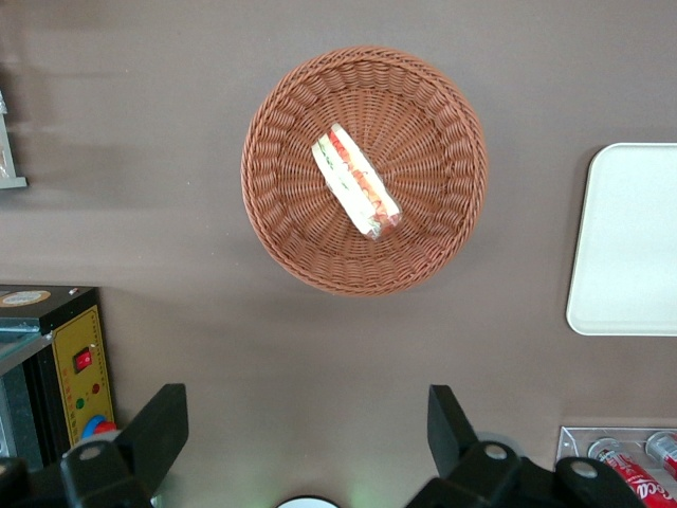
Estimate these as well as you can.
**Question:** Which has the larger depth value, pixel (10, 345) or pixel (43, 163)? Answer in a sentence.
**Answer:** It's pixel (43, 163).

**Question:** How far back from the lens is the basket at (286, 212), in m? Round it. Tell me briefly.
**Answer:** About 0.55 m.

**Question:** Guess how far the tray at (629, 238) is from the lens. Answer in m. Round it. Tell me briefly.
**Answer:** 0.56 m, roughly.

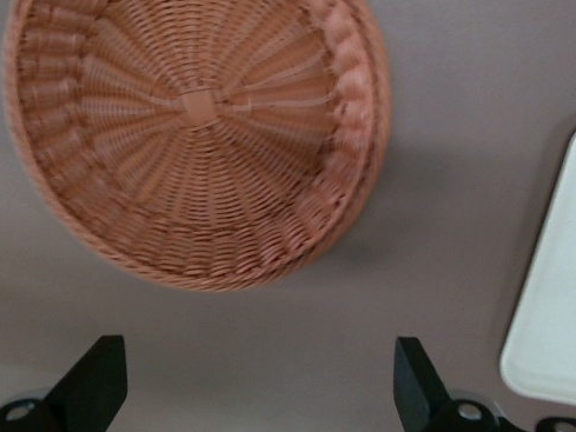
**Question:** How far back from the lens is the basket at (194, 101), in m? Round it. Tell me briefly.
**Answer:** About 0.38 m.

**Question:** Guess how far pixel (355, 251) is from the lens. Answer in m. Round it. Tell me briefly.
**Answer:** 0.42 m, roughly.

